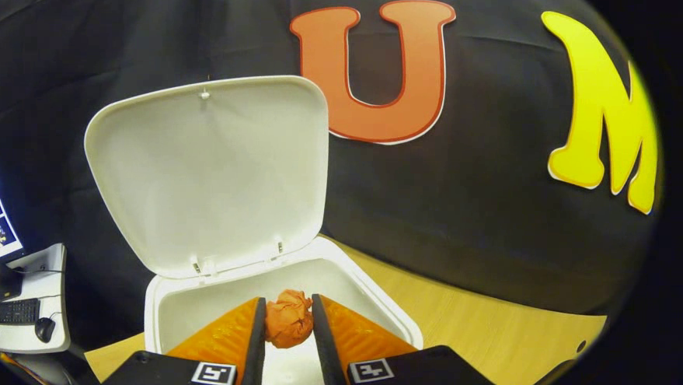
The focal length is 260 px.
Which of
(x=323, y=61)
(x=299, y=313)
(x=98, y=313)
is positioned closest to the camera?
(x=299, y=313)

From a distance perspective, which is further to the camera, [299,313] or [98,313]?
[98,313]

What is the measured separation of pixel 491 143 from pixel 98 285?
131.7 cm

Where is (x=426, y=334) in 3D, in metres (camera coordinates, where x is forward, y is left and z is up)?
(0.410, -0.191, -0.317)

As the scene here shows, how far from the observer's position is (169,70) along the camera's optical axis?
48.2 centimetres

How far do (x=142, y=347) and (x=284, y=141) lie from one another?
572mm

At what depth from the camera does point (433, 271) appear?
524mm

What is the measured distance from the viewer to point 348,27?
38.4 cm

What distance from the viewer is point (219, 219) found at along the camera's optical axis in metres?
0.21

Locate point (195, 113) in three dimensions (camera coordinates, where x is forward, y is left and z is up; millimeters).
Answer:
(152, 104, 66)

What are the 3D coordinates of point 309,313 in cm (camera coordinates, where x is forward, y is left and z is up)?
(12.1, 1.4, -7.5)

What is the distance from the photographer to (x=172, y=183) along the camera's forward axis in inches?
6.62

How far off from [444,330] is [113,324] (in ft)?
4.08

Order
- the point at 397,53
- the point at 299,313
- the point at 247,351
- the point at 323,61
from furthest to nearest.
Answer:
the point at 323,61, the point at 397,53, the point at 299,313, the point at 247,351

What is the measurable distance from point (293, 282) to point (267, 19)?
597 millimetres

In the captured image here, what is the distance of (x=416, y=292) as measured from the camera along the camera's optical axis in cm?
51.8

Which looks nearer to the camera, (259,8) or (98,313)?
(259,8)

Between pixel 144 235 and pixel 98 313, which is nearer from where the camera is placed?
pixel 144 235

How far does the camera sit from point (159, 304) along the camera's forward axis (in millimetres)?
180

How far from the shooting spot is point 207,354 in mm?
67

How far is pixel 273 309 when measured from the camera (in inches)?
4.63

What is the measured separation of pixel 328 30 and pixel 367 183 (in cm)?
36.5

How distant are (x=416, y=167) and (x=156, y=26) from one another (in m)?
0.82
